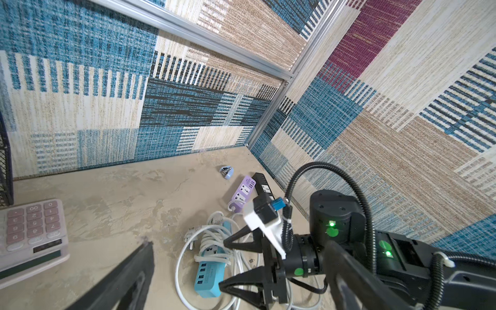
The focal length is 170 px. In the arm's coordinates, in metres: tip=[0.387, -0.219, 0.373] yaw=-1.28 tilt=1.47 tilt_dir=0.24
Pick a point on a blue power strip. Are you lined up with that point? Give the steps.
Blue power strip: at (209, 274)
Spot straight below the gripper: below the image
Gap right in the image ≈ 0.081 m
Gap up in the image ≈ 0.116 m
Image right, in the arm's axes = (cos(yaw), sin(yaw)) = (cos(-1.28), sin(-1.28)) = (0.287, -0.958)
Image up, in the arm's axes = (-sin(yaw), cos(yaw)) = (0.958, 0.287)
Move = gap right * image right + gap up * image up = 0.081 * (0.287, -0.958) + 0.116 * (0.958, 0.287) = (0.134, -0.044) m
Target = tip + move = (0.387, -0.219) + (0.134, -0.044) = (0.521, -0.263) m
Distance to move = sqrt(0.134^2 + (-0.044)^2) = 0.141 m
Lined up (within 0.02 m)? 0.141 >= 0.02, so no
